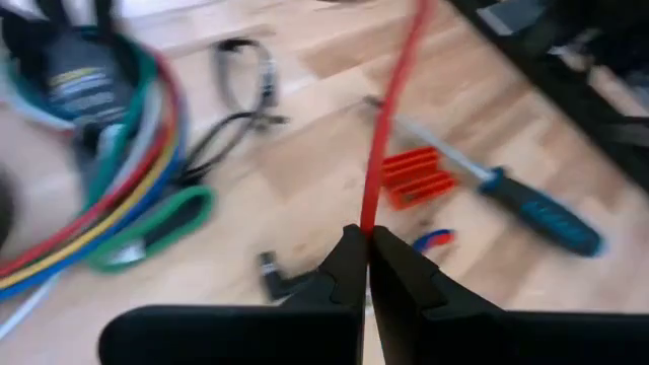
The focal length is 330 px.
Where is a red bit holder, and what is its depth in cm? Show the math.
Location: (416, 181)
Edges: (407, 151), (425, 200)
Size in the image = √((425 - 407)² + (200 - 151)²) = 52 px
Actual size ≈ 4.7 cm
Depth = focal length × actual size / size in the image = 330 × 4.7 / 52 = 29.8 cm
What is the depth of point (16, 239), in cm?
19.4
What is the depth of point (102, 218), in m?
0.202
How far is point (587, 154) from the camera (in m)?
0.405
